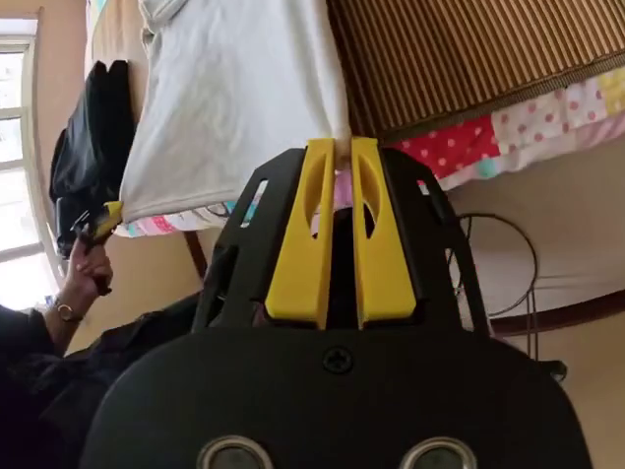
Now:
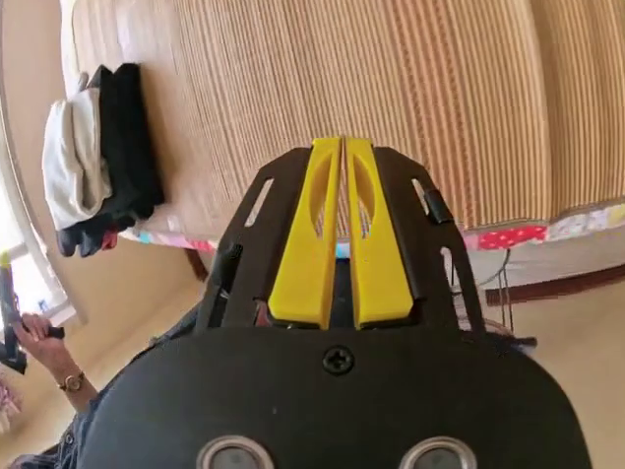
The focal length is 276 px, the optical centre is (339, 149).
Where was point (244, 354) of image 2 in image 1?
on the gripper
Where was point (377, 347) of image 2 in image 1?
on the gripper
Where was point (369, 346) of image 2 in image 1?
on the gripper
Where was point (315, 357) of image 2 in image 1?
on the gripper
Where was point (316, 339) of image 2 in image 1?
on the gripper
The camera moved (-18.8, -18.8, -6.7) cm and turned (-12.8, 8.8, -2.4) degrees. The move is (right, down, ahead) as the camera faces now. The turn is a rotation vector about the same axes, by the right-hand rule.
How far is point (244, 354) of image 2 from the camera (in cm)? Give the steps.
Match in image 1: it moves with the camera, so can't triangulate
Estimated depth ≈ 4.5 cm
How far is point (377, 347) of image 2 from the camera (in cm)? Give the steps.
Match in image 1: it moves with the camera, so can't triangulate
Estimated depth ≈ 4.7 cm
